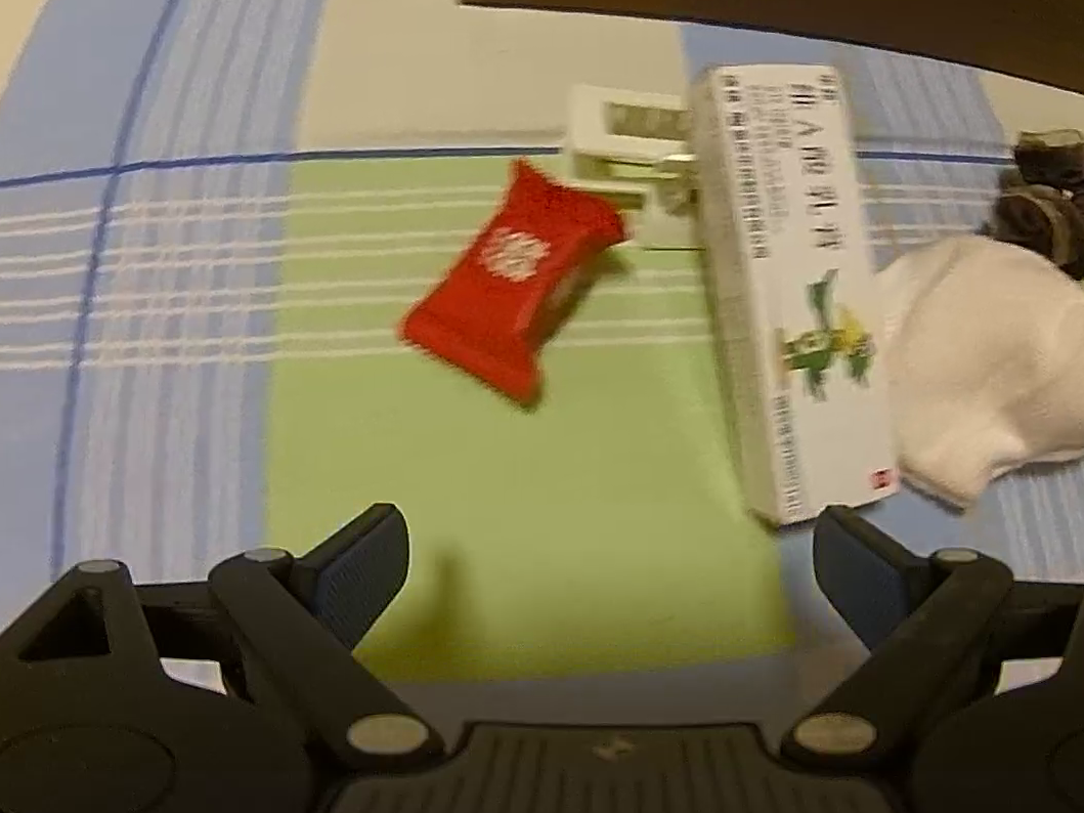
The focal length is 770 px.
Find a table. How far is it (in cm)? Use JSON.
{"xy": [152, 113], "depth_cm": 24.3}
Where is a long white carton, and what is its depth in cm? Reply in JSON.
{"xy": [786, 297], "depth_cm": 19.8}
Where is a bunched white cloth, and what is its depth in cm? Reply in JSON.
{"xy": [1001, 358], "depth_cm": 20.3}
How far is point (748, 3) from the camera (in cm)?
28.6
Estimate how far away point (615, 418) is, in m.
0.227
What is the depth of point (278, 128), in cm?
24.8
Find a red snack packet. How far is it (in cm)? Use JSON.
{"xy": [515, 287], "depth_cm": 21.5}
